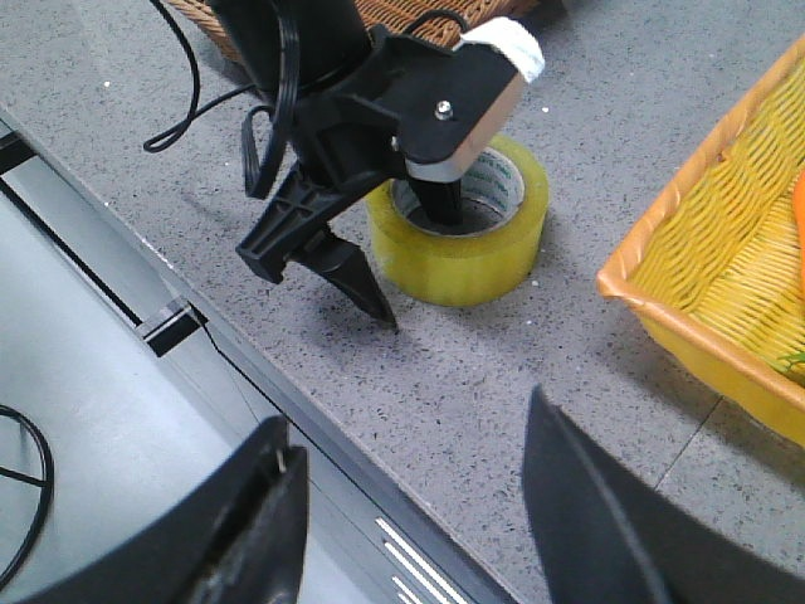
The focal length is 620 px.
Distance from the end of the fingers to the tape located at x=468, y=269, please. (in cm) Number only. 24.1
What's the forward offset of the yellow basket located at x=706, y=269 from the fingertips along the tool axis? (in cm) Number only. 23.9
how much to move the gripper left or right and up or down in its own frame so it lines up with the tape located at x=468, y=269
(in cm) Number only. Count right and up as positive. 3.5, -4.3
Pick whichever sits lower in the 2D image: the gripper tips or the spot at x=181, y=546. the spot at x=181, y=546
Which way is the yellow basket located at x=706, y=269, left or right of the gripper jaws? right
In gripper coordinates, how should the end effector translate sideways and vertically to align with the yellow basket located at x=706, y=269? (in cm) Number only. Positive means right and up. 17.0, -4.4
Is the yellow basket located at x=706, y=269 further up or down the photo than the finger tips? up
